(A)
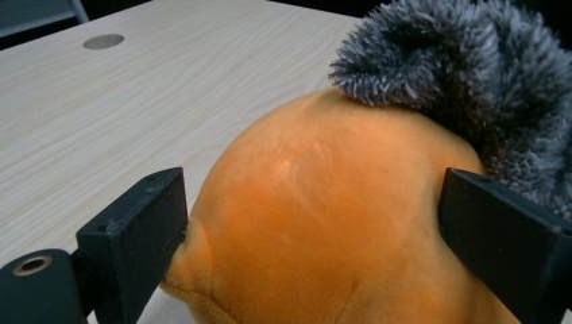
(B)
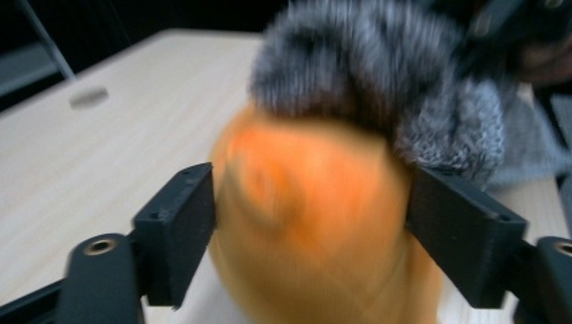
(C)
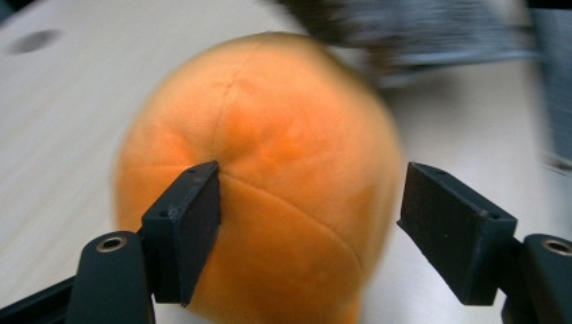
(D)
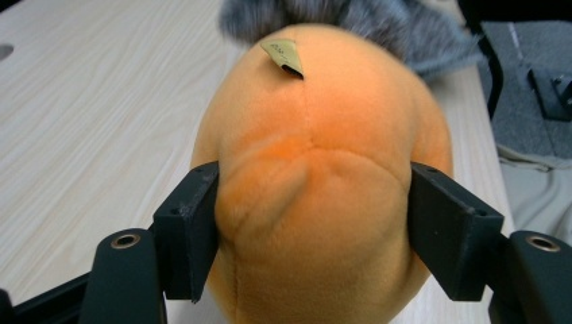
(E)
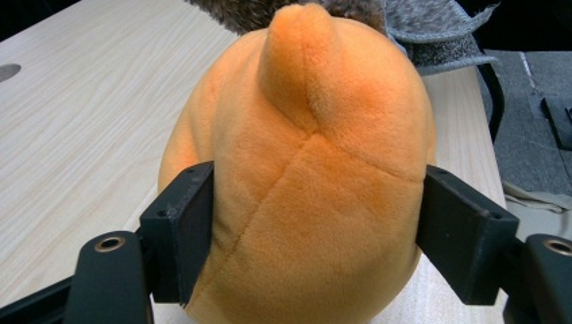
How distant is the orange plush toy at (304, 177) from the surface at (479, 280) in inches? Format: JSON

{"answer_in": 1.8}

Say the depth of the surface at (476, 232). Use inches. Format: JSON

{"answer_in": 2.5}

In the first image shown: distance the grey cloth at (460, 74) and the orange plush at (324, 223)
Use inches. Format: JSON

{"answer_in": 2.7}

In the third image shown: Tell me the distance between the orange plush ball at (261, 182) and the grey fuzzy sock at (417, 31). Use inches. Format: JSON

{"answer_in": 5.0}

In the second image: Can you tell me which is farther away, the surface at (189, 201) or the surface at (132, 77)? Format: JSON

{"answer": "surface at (132, 77)"}

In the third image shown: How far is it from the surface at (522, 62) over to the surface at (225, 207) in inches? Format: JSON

{"answer_in": 10.9}

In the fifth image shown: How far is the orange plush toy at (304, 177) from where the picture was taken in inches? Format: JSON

{"answer_in": 2.8}

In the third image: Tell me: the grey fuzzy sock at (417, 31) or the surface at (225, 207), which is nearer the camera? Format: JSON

{"answer": "surface at (225, 207)"}

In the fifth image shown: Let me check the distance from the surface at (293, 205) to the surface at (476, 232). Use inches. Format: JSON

{"answer_in": 1.6}

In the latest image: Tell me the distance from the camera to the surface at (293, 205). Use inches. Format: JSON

{"answer_in": 2.9}

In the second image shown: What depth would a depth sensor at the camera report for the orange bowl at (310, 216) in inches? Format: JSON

{"answer_in": 3.8}

